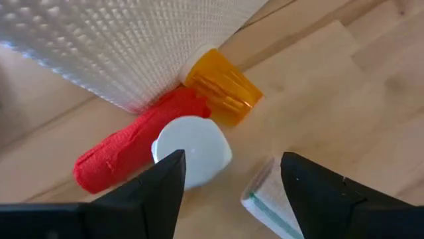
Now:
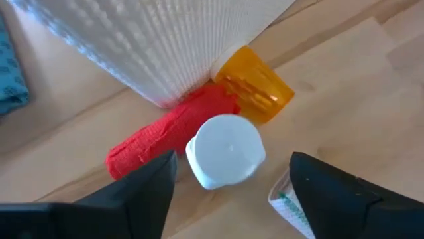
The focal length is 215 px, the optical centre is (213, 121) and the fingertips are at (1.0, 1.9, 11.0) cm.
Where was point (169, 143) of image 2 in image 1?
[138, 147]
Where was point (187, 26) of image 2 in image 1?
[141, 31]
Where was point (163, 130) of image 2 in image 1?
[132, 135]
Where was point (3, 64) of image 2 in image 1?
out of view
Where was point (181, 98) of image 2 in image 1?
[150, 103]
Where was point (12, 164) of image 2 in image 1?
out of view
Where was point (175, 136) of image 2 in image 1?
[144, 140]
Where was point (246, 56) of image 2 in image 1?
[215, 58]
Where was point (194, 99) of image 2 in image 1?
[163, 104]
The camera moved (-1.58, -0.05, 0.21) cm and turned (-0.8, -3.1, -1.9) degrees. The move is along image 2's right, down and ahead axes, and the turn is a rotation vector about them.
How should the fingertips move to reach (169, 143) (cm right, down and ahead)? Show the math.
Match in image 1: (138, 147)
Lens distortion: small
Corrected for the turn = (138, 147) rotated by (0.8, 3.1, 1.9) degrees = (150, 141)
Parallax in x = 150 - 169 = -19 px
Pixels from centre = 150 - 213 = -63 px
Depth = (focal length · move right - pixels from centre · move ahead) / parallax = (215 · (-1.58) - (-63) · 0.21) / (-19) = (-339.7 - (-13.23)) / (-19) = -326.47 / (-19) = 17.2 cm
Right of the camera = (x - centre x) · depth / focal length = (169 - 213) · 17.2 / 215 = -3.5 cm
Down from the camera = (y - centre y) · depth / focal length = (143 - 121) · 17.2 / 215 = 1.8 cm
From the fingertips = (right, down, depth) - fingertips = (-3.5, 1.8, 17.2) - (1.0, 1.9, 11.0) = (-4.5, -0.1, 6.2) cm
If I closed now, would that point be between the fingertips? no
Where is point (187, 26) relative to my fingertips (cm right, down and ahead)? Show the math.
Match in image 1: (141, 31)
Lens distortion: small
Corrected for the turn = (141, 31) rotated by (0.8, 3.1, 1.9) degrees = (156, 27)
Parallax in x = 156 - 187 = -31 px
Pixels from centre = 156 - 213 = -57 px
Depth = (focal length · move right - pixels from centre · move ahead) / parallax = (215 · (-1.58) - (-57) · 0.21) / (-31) = (-339.7 - (-11.97)) / (-31) = -327.73 / (-31) = 10.6 cm
Right of the camera = (x - centre x) · depth / focal length = (187 - 213) · 10.6 / 215 = -1.3 cm
Down from the camera = (y - centre y) · depth / focal length = (26 - 121) · 10.6 / 215 = -4.7 cm
From the fingertips = (right, down, depth) - fingertips = (-1.3, -4.7, 10.6) - (1.0, 1.9, 11.0) = (-2.3, -6.6, -0.4) cm
If I closed now, would that point be between the fingertips? no
